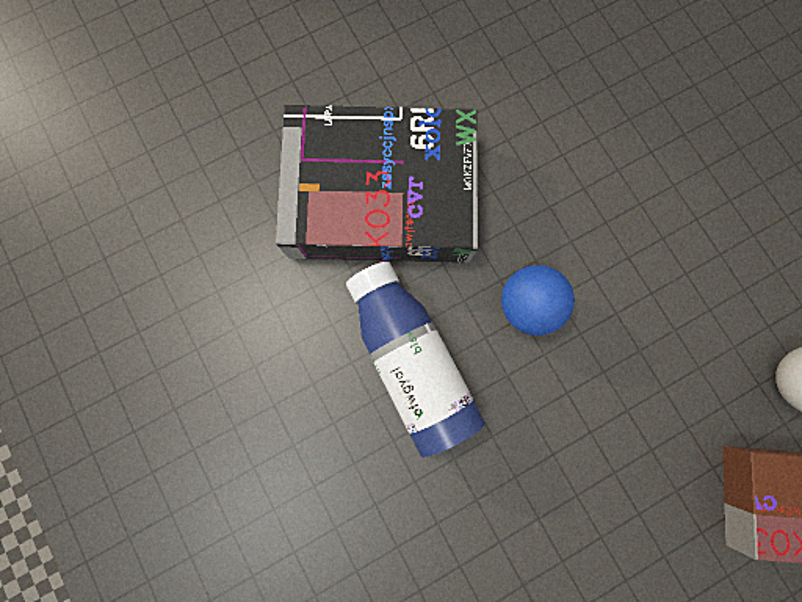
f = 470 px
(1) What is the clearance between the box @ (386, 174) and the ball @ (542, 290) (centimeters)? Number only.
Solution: 2.6
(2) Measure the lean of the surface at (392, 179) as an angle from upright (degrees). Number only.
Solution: 90
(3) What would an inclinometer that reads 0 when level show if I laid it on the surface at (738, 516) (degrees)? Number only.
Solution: 90
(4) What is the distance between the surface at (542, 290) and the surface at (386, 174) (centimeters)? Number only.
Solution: 11.4
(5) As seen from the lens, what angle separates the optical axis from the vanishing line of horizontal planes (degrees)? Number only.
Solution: 81
